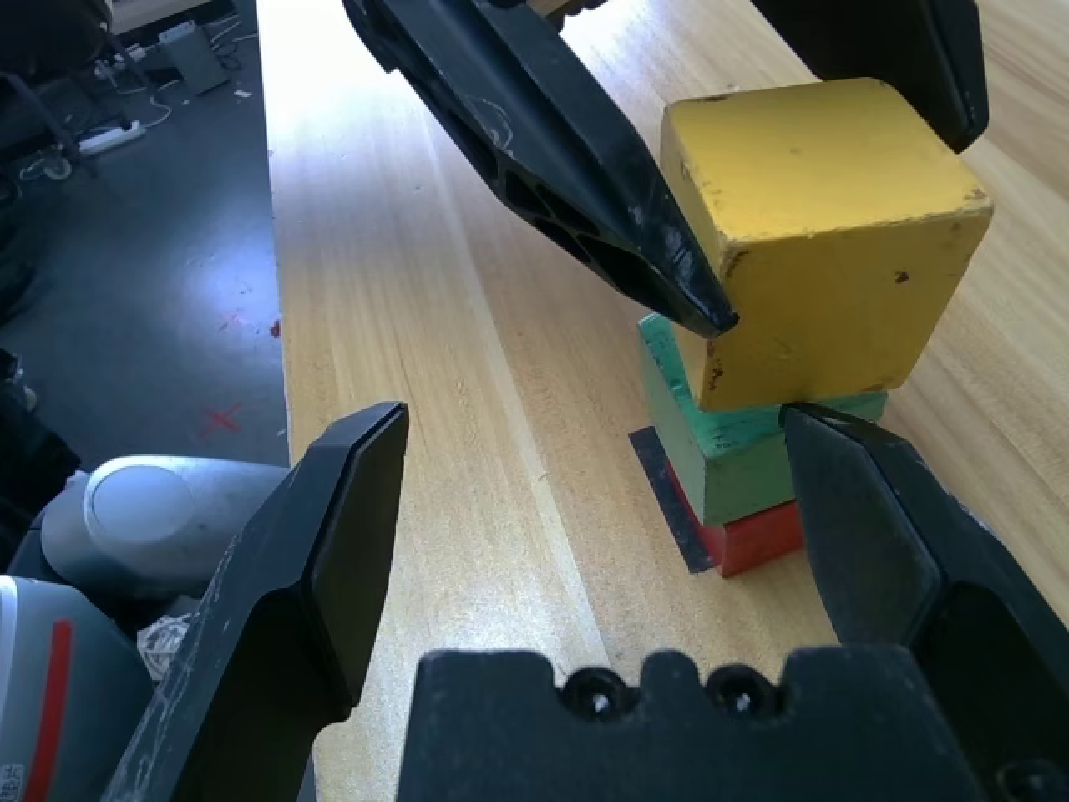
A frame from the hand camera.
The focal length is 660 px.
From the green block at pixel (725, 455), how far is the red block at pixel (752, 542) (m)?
Roughly 0.057 metres.
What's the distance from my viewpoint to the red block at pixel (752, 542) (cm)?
Approximately 18.1 centimetres.
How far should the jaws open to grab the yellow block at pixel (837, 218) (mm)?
That'd be about 39 millimetres.
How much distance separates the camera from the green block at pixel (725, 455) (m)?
Close to 0.135 metres.
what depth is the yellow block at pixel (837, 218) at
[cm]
It's roughly 9.2 centimetres from the lens.
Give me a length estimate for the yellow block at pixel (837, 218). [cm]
around 5.6 centimetres
